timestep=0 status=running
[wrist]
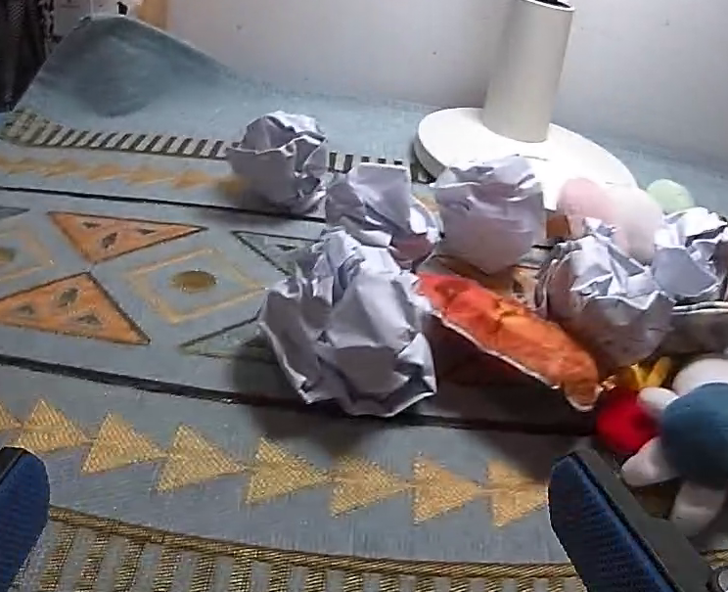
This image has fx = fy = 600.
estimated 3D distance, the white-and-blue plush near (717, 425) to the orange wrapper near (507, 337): 3.2 in.
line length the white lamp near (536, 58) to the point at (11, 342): 13.7 in.
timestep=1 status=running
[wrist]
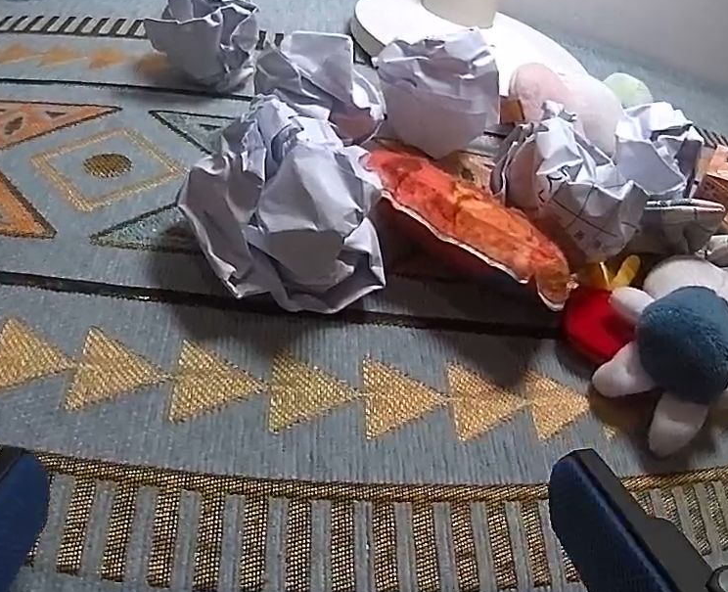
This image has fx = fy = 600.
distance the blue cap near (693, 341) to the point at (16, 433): 7.4 in.
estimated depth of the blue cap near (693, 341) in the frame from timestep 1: 6.3 in.
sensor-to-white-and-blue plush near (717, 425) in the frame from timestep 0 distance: 6.7 in.
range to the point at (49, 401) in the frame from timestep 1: 5.5 in.
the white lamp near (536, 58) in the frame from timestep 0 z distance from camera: 14.4 in.
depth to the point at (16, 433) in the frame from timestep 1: 5.1 in.
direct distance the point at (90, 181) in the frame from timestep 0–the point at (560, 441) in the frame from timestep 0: 10.8 in.
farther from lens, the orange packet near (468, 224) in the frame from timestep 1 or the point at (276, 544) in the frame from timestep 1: The orange packet near (468, 224) in the frame from timestep 1.
